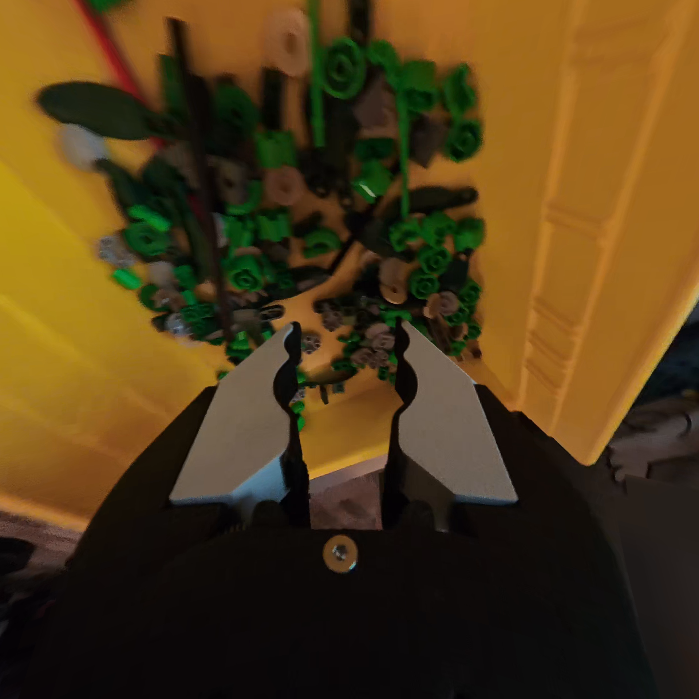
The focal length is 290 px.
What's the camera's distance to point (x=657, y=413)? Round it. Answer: 13 inches
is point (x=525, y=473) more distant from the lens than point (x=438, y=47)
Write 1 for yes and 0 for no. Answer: 0
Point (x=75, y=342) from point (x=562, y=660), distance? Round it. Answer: 7 inches
